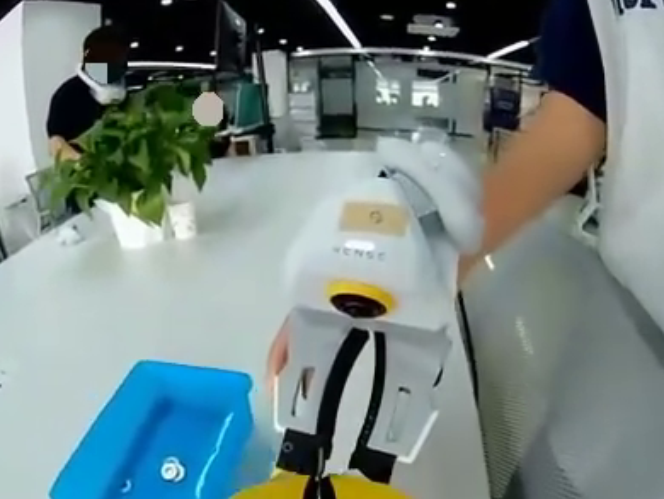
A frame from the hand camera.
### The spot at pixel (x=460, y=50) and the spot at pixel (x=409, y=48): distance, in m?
approximately 0.87 m

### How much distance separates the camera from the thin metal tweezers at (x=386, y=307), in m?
not in the image

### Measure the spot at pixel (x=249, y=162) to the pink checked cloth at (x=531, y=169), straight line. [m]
no pink checked cloth visible

